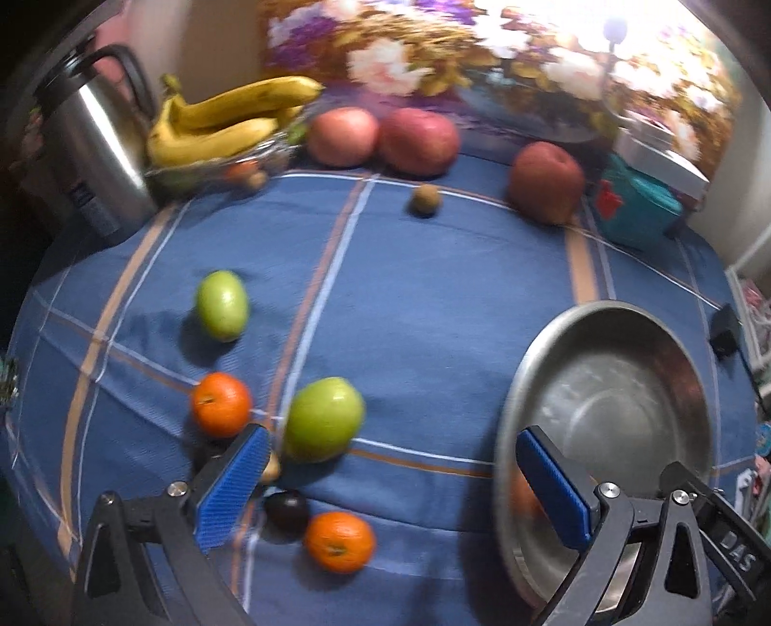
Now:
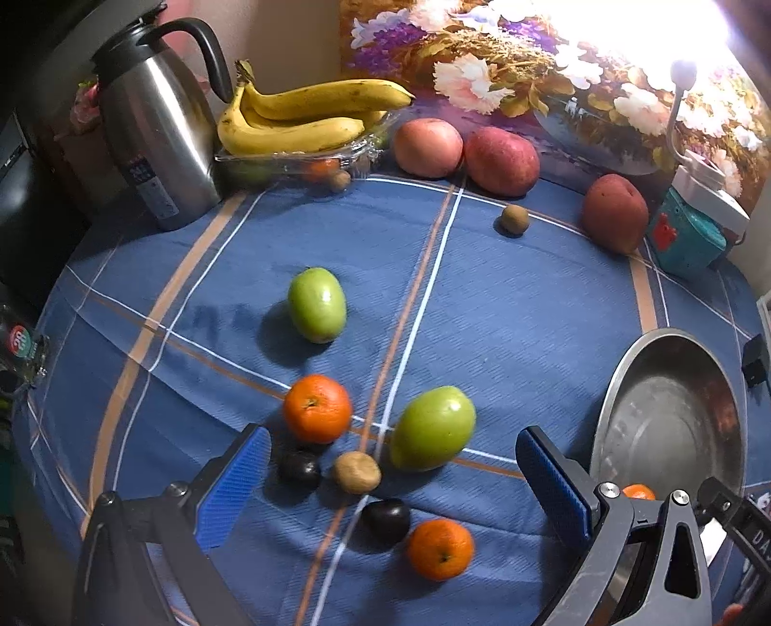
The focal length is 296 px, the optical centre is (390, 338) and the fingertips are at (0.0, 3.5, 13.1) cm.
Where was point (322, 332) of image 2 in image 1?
[224, 331]
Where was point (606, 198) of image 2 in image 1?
[531, 167]
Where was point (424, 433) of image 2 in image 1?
[305, 425]
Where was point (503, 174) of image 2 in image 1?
[416, 154]
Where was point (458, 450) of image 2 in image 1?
[345, 441]
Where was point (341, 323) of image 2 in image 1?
[242, 321]
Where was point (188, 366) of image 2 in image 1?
[127, 373]
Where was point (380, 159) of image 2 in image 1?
[297, 154]
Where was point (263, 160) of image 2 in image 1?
[188, 169]
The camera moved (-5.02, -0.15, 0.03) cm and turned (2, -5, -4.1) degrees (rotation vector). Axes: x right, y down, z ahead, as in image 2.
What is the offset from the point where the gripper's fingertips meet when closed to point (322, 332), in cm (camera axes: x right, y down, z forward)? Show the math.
Match in image 1: (224, 331)
Lens distortion: too large to triangulate
Depth ~ 17.7 cm
Right of the camera = (x - centre x) * depth / focal length = (322 - 390) * 17.7 / 296 = -4.1 cm
Down from the camera = (y - centre y) * depth / focal length = (332 - 338) * 17.7 / 296 = -0.4 cm
From the fingertips = (right, down, depth) - fingertips = (-4.1, -0.4, 17.7) - (0.0, 3.5, 13.1) = (-4.1, -3.9, 4.6) cm
Is that point where the fingertips would close? no
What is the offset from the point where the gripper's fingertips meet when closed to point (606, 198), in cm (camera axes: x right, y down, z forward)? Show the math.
Match in image 1: (531, 167)
Lens distortion: too large to triangulate
Depth ~ 19.4 cm
Right of the camera ~ 19.8 cm
Down from the camera ~ -12.8 cm
From the fingertips = (right, down, depth) - fingertips = (19.8, -12.8, 19.4) - (0.0, 3.5, 13.1) = (19.8, -16.3, 6.3) cm
Is that point where the fingertips would close? no
